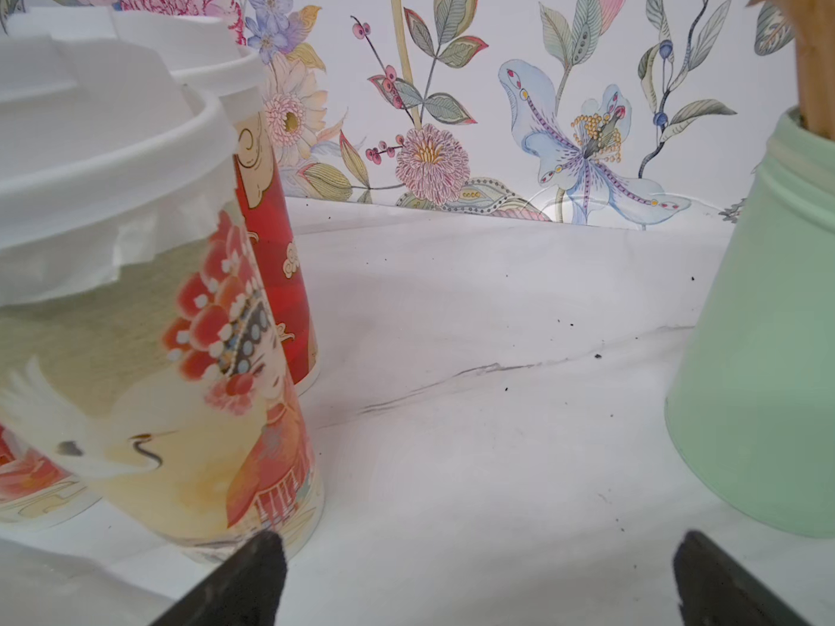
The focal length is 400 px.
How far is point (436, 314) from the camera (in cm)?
31.4
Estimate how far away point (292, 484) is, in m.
0.17
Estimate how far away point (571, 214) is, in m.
0.47
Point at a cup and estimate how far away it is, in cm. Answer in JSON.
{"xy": [99, 325], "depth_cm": 8.5}
